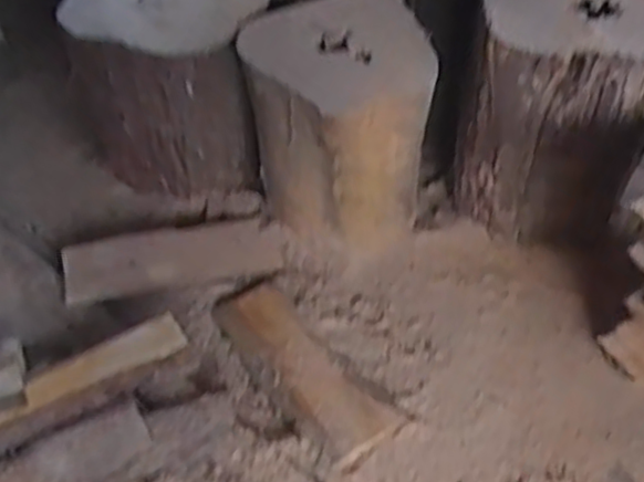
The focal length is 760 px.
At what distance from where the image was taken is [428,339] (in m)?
1.617

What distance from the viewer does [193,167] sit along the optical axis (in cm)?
188.5

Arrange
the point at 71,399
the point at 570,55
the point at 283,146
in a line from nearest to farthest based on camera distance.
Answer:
the point at 570,55 → the point at 71,399 → the point at 283,146

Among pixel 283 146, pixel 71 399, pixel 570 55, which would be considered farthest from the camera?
pixel 283 146

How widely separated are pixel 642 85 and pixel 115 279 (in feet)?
3.840

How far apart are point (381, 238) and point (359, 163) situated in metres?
0.215

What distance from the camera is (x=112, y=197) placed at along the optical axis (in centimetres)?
192.5

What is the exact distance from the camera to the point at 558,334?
63.55 inches

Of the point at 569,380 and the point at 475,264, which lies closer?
the point at 569,380

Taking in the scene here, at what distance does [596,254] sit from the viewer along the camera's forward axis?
1712 mm

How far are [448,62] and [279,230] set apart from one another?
568 millimetres

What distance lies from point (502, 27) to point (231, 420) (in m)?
0.907

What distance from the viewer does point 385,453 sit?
1.454 meters

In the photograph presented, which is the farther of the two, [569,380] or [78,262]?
[78,262]

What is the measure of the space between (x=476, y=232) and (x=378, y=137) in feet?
1.273

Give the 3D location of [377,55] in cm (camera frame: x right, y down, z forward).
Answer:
(11.5, -38.2, 153.2)

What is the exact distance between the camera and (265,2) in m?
1.771

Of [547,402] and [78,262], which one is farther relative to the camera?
[78,262]

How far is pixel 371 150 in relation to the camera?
1.572 metres

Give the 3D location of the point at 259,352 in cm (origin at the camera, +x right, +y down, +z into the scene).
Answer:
(-12.8, 23.2, 164.2)

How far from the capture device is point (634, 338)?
1.296 m

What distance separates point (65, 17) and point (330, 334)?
0.874 m

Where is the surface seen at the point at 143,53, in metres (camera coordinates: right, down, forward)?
(-0.368, -0.391, 1.590)
